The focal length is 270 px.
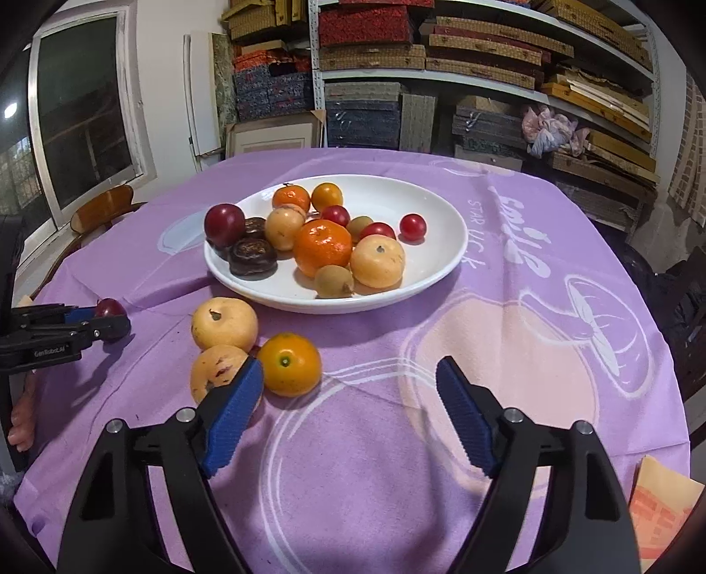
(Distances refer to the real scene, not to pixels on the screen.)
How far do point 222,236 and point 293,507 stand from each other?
216mm

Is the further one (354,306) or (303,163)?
(303,163)

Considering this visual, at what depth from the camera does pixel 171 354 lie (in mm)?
175

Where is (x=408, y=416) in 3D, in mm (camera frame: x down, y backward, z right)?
(72, -141, 34)

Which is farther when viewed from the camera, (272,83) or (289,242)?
(272,83)

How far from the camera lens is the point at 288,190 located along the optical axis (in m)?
0.291

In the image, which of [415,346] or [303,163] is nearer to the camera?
[415,346]

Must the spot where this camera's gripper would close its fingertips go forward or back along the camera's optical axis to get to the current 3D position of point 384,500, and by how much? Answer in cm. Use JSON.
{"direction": "back", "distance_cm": 2.4}

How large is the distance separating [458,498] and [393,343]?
111 mm

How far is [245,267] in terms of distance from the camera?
214 mm

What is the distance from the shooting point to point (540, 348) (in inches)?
6.54

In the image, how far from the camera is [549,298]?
20.7 cm

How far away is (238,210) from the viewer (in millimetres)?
229

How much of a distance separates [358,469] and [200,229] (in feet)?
1.170

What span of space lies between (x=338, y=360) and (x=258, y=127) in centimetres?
157.4

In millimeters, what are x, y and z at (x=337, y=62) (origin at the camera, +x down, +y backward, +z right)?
(-1127, -989, -54)

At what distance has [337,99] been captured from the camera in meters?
1.158

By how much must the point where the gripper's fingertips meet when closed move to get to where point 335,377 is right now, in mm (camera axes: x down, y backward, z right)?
(17, -34, -10)

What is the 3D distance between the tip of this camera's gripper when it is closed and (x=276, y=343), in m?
0.043

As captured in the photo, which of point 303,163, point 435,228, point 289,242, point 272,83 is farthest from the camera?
point 272,83

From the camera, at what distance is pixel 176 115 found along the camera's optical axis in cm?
102.8

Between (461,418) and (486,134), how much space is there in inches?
53.72

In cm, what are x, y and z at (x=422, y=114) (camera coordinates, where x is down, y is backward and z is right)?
(-86.7, -109.2, 36.0)

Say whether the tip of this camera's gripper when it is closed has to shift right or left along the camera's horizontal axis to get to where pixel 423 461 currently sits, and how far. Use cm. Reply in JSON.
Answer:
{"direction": "right", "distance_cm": 3.8}

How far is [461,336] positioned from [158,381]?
22.7cm

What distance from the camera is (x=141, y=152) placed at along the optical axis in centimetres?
98.5

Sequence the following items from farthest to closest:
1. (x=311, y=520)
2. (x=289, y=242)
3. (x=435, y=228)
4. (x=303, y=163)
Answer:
1. (x=303, y=163)
2. (x=435, y=228)
3. (x=289, y=242)
4. (x=311, y=520)
